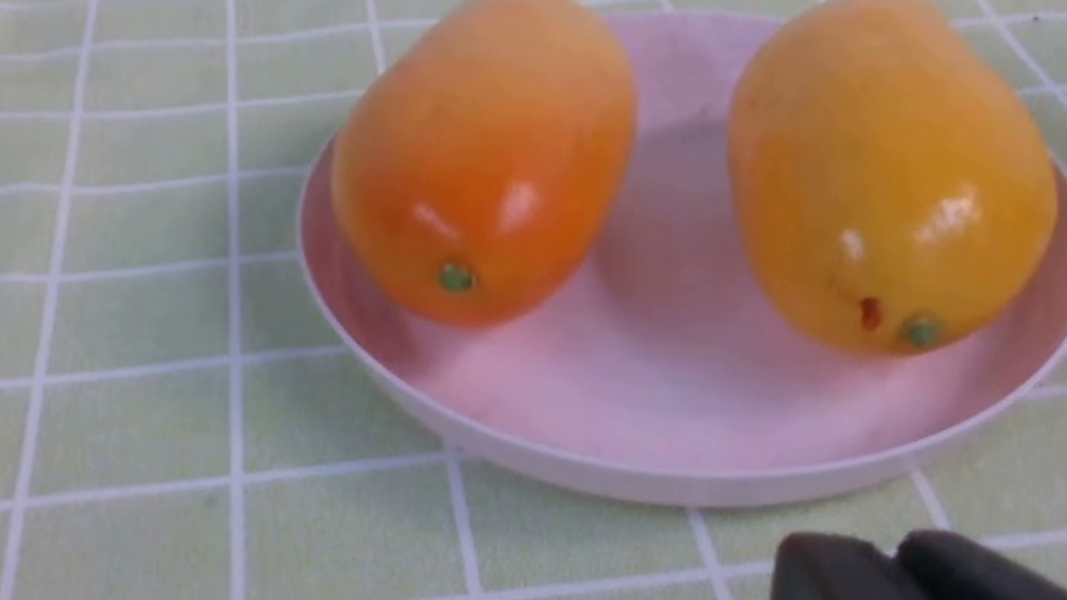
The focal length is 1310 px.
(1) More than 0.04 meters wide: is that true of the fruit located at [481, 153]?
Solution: yes
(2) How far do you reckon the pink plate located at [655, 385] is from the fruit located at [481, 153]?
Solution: 0.068 meters
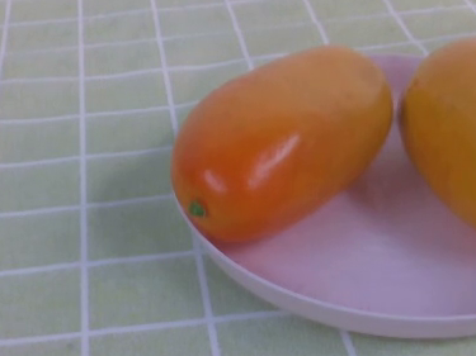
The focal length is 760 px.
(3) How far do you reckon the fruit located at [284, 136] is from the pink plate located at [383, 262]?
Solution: 0.067 meters
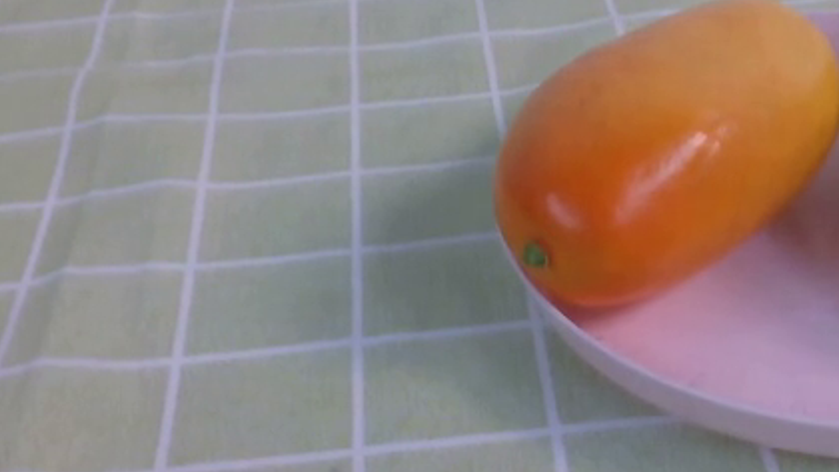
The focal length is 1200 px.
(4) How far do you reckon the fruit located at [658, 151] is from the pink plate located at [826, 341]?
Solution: 0.068 meters
